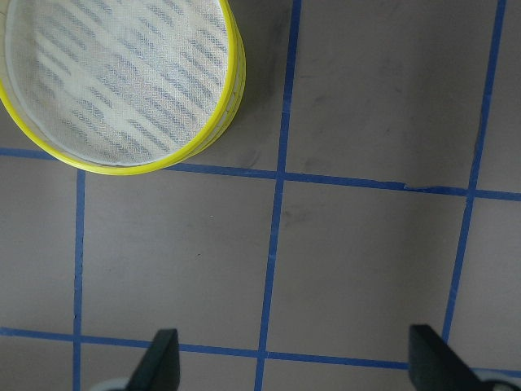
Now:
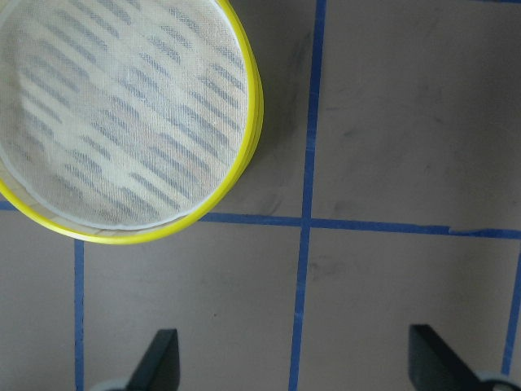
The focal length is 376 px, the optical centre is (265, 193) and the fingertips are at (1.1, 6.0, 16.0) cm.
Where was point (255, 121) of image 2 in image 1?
[233, 77]
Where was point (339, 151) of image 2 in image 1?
[311, 114]
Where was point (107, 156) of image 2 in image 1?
[108, 105]
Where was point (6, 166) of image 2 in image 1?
[23, 108]
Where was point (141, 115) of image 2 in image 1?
[138, 70]
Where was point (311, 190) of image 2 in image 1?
[285, 147]
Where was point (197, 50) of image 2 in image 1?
[188, 16]
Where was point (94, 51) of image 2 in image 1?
[100, 14]
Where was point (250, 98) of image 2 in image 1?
[230, 57]
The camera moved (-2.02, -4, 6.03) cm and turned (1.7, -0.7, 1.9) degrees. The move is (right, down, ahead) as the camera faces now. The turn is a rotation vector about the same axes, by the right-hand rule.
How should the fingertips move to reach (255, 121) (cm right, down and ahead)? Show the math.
Match in image 1: (233, 77)
Lens distortion: small
Corrected for the turn = (233, 77) rotated by (-1.7, 0.7, -1.9) degrees = (234, 90)
Shift in y = 90 - 121 = -31 px
Pixels from centre = 90 - 193 = -103 px
Depth = (focal length × move down - pixels from centre × move ahead) / shift = (376 × (-4) - (-103) × 6.03) / (-31) = (-1504 - (-621.09)) / (-31) = -882.91 / (-31) = 28.5 cm
Right of the camera = (x - centre x) × depth / focal length = (255 - 265) × 28.5 / 376 = -0.8 cm
Down from the camera = (y - centre y) × depth / focal length = (121 - 193) × 28.5 / 376 = -5.5 cm
From the fingertips = (right, down, depth) - fingertips = (-0.8, -5.5, 28.5) - (1.1, 6.0, 16.0) = (-1.9, -11.5, 12.5) cm
Would closing now pinch that exact spot? no
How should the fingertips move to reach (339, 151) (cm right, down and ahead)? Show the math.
Match in image 1: (311, 114)
Lens distortion: small
Corrected for the turn = (311, 114) rotated by (-1.7, 0.7, -1.9) degrees = (313, 124)
Shift in y = 124 - 151 = -27 px
Pixels from centre = 124 - 193 = -69 px
Depth = (focal length × move down - pixels from centre × move ahead) / shift = (376 × (-4) - (-69) × 6.03) / (-27) = (-1504 - (-416.07)) / (-27) = -1087.93 / (-27) = 40.3 cm
Right of the camera = (x - centre x) × depth / focal length = (339 - 265) × 40.3 / 376 = 7.9 cm
Down from the camera = (y - centre y) × depth / focal length = (151 - 193) × 40.3 / 376 = -4.5 cm
From the fingertips = (right, down, depth) - fingertips = (7.9, -4.5, 40.3) - (1.1, 6.0, 16.0) = (6.8, -10.5, 24.3) cm
Would closing now pinch that exact spot? no
